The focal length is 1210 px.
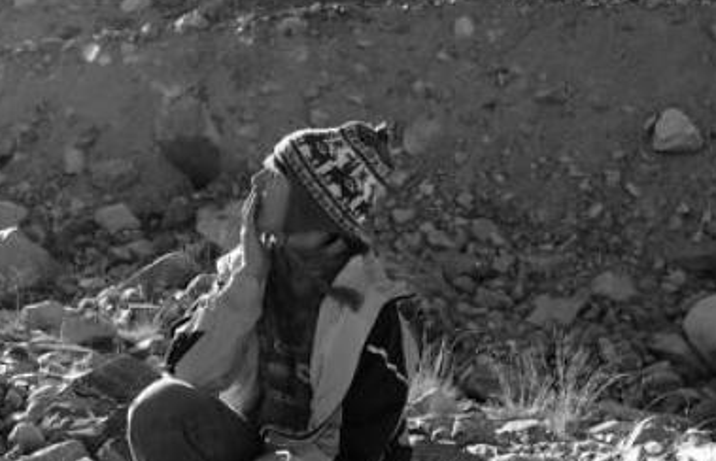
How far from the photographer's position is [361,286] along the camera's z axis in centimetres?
261

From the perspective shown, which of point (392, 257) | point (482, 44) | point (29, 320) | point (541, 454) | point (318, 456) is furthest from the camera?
point (482, 44)

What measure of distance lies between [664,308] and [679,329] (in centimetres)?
22

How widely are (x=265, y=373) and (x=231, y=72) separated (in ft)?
22.4

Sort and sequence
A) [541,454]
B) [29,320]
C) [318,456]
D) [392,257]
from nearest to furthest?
[318,456] → [541,454] → [29,320] → [392,257]

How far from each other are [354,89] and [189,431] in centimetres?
665

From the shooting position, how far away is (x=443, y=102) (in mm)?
9032

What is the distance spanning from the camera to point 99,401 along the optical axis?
4558mm

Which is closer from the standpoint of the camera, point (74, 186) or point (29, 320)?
point (29, 320)

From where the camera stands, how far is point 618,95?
898 centimetres

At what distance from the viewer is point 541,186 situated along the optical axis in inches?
337

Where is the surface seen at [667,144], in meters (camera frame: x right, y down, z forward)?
(2.19, -0.61, 8.53)

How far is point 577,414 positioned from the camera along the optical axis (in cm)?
540

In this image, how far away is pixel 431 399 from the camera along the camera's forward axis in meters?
5.48

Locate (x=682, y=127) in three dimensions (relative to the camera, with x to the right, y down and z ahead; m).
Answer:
(2.30, -0.73, 8.54)

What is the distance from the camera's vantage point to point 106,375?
467 centimetres

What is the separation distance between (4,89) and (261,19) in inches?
86.9

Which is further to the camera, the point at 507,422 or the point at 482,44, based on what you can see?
the point at 482,44

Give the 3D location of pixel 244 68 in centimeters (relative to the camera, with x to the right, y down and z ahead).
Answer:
(-87, -125, 940)

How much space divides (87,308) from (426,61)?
3570 mm

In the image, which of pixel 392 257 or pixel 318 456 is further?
pixel 392 257

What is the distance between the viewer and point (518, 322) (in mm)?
7594

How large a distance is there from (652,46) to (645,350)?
2874mm
